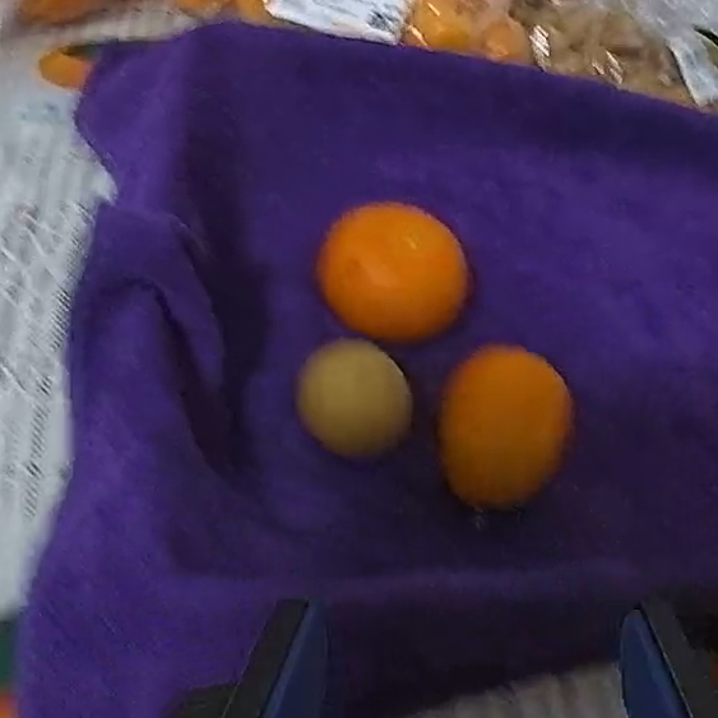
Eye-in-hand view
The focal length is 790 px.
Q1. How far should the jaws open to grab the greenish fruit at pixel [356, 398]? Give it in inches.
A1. Approximately 1.1 in.

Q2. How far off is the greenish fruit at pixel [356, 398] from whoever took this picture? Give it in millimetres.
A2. Approximately 182 mm.

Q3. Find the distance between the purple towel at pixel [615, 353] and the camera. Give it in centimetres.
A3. Approximately 25.0 cm.

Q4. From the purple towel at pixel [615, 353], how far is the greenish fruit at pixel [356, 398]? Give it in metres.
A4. Approximately 0.101 m.

